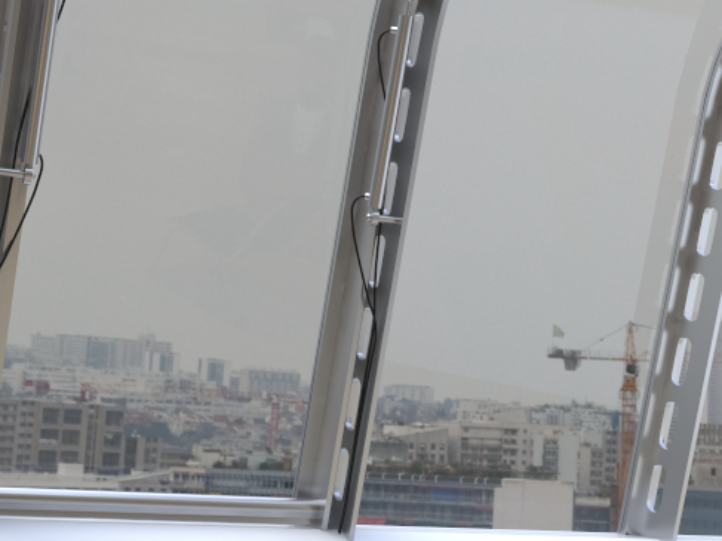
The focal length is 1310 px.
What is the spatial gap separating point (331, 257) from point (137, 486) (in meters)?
1.20

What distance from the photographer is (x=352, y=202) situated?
17.3ft

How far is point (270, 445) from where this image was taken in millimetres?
5405

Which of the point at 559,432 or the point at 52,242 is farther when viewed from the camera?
the point at 559,432

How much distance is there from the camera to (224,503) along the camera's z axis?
5202 millimetres

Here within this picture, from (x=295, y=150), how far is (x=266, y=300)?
0.61 meters

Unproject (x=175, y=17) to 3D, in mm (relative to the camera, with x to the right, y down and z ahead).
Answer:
(-698, -955, 4930)

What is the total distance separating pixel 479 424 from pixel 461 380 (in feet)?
0.74

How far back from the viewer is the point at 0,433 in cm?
501

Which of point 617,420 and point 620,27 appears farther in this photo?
point 617,420

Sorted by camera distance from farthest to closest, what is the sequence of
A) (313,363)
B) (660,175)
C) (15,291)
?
(660,175), (313,363), (15,291)

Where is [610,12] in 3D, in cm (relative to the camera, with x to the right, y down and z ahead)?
(104, -108, 549)

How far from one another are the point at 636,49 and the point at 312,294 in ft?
5.75

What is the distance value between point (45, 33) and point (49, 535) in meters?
1.80

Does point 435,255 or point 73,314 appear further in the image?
point 435,255

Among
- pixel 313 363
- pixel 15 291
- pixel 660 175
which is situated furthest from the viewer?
pixel 660 175

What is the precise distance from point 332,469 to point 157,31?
1.84m

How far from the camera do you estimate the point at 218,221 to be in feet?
16.9

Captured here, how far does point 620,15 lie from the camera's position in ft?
18.1

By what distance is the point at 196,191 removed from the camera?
5088 millimetres

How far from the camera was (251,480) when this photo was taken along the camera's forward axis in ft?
17.7

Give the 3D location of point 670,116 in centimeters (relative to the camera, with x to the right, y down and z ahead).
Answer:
(136, -68, 576)

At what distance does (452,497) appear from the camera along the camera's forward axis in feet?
18.9
